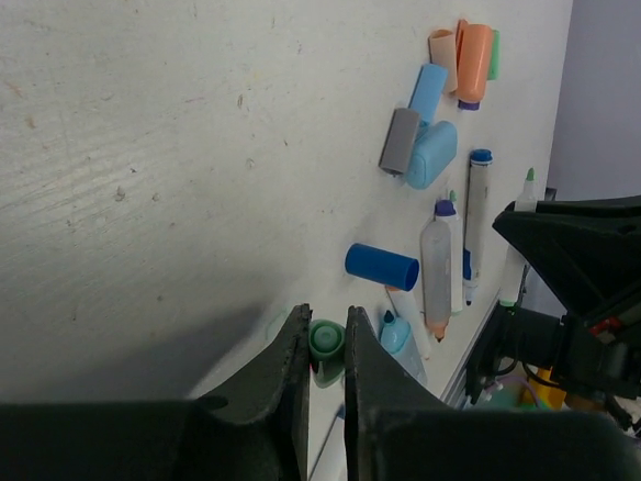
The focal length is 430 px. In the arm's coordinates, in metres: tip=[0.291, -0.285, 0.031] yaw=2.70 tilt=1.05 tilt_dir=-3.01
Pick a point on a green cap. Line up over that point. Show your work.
Green cap: pixel (326, 344)
Spot straight below the gripper: (282, 292)
Offset right in the image ≈ -0.020 m (measured parallel to the ground, though from here the point appears right of the landing spot)
Offset up in the image ≈ 0.002 m
Image right, in the arm's axes = (cos(yaw), sin(yaw)) = (cos(2.70), sin(2.70)) = (-0.904, 0.427)
Image up, in the arm's axes = (-sin(yaw), cos(yaw)) = (-0.427, -0.904)
Move = offset right · image right + offset up · image up = -0.020 · (-0.904, 0.427) + 0.002 · (-0.427, -0.904) = (0.017, -0.010) m
New position = tip + move = (0.291, -0.285) + (0.017, -0.010) = (0.308, -0.295) m
Length of the move = √(0.017² + (-0.010)²) = 0.01972 m
Lined up to begin with (within 0.02 m)? 0.01972 < 0.02, so yes
